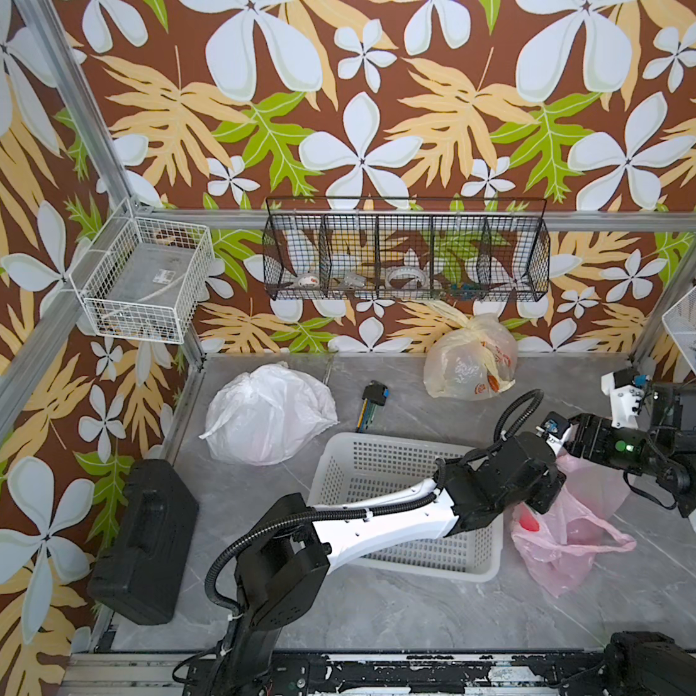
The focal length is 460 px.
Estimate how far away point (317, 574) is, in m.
0.44
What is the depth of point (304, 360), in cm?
122.4
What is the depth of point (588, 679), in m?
0.75
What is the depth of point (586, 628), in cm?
81.3
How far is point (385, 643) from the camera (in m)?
0.80
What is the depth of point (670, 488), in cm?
53.4
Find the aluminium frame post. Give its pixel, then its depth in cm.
(688, 277), 104.8 cm
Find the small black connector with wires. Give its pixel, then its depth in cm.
(374, 396), 112.4 cm
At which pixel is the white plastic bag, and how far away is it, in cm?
(291, 410), 96.6 cm
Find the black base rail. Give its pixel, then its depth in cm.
(581, 678), 74.7 cm
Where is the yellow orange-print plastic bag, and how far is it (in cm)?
(475, 361), 106.8 cm
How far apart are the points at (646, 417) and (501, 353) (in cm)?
38.4
